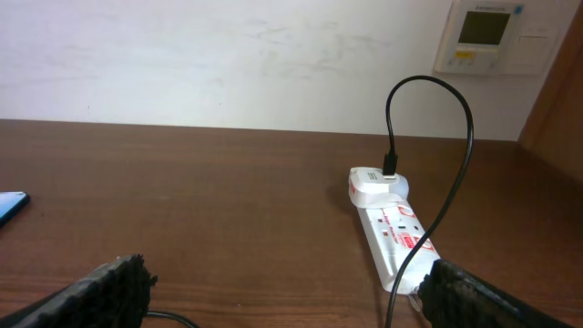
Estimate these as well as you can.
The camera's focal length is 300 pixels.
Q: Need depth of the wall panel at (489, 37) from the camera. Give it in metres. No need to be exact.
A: 0.52 metres
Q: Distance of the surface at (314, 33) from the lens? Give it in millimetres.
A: 524 millimetres
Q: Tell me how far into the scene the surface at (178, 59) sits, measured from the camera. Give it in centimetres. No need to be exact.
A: 54 centimetres
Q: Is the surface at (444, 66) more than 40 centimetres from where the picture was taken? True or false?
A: True
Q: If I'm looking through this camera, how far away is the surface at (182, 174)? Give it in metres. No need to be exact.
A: 0.46 metres
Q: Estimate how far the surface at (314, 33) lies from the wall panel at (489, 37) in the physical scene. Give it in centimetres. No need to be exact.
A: 31 centimetres
